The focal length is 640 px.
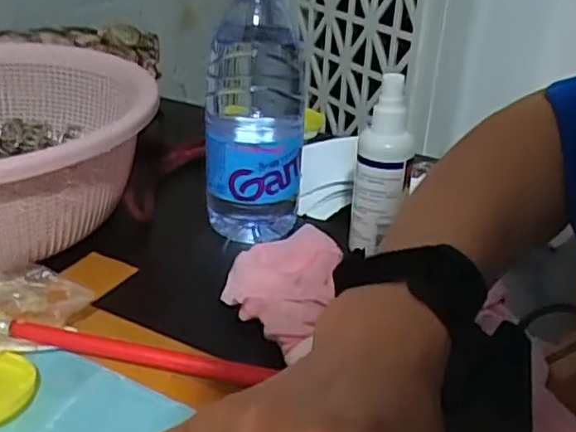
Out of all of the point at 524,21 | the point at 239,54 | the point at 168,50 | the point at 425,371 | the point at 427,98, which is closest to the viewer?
the point at 425,371

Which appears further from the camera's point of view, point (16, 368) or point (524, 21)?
point (524, 21)

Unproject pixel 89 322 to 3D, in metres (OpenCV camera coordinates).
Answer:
(-0.125, 0.066, 0.397)

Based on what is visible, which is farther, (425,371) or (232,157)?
(232,157)

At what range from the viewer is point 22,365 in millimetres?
351

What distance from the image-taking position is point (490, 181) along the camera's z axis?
1.277 ft

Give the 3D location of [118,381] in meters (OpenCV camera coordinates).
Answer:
(-0.093, 0.091, 0.348)

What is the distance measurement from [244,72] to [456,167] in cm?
15.9

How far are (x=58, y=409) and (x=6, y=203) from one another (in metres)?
0.131

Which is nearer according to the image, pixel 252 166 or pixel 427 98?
pixel 252 166

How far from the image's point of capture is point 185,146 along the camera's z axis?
1.974ft

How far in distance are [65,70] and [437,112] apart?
412mm

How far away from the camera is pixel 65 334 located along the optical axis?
0.358m

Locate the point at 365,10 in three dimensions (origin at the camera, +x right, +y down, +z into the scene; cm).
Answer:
(9.7, -26.1, 81.6)

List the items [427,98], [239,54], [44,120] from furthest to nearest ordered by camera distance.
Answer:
[427,98]
[44,120]
[239,54]

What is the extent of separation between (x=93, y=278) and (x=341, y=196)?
0.205 m

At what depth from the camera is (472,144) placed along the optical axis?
1.233 ft

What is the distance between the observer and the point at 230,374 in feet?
1.146

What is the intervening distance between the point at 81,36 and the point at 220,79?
24.9 cm

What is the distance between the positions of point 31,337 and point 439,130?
0.562 meters

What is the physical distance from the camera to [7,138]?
0.562 m

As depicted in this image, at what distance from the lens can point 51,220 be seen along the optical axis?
0.409 m

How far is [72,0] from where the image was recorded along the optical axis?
0.771m
